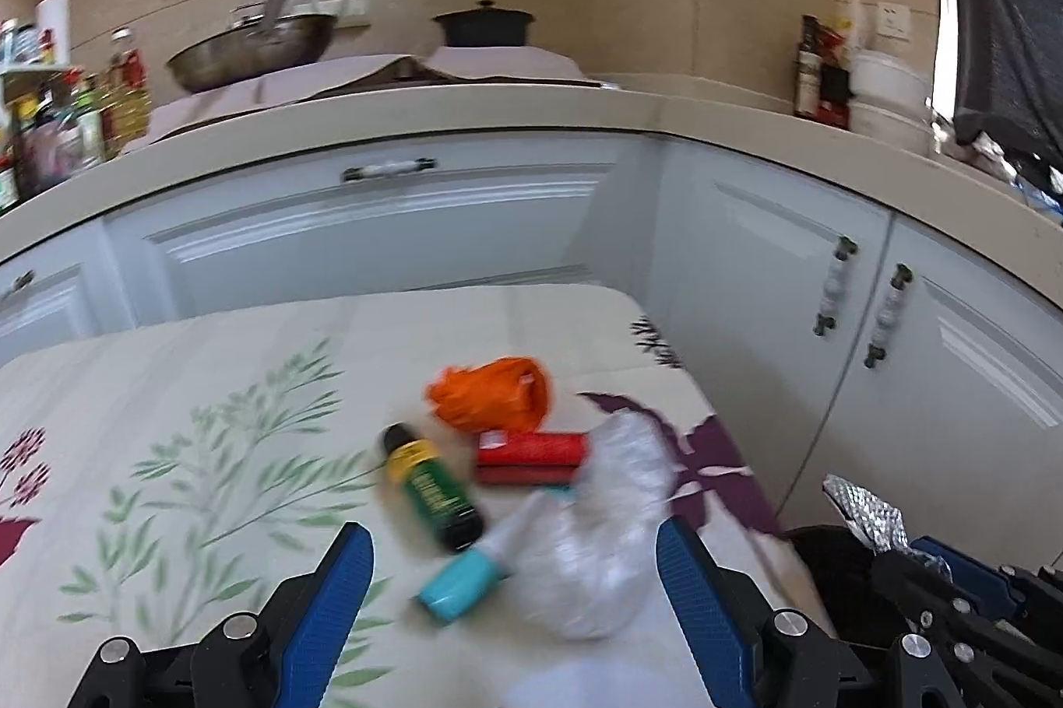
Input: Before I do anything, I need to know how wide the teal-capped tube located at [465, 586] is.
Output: 0.7 inches.
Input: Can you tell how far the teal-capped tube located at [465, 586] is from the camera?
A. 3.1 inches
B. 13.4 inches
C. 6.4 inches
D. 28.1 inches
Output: C.
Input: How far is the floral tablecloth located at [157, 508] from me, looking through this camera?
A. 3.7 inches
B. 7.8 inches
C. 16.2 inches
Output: B.
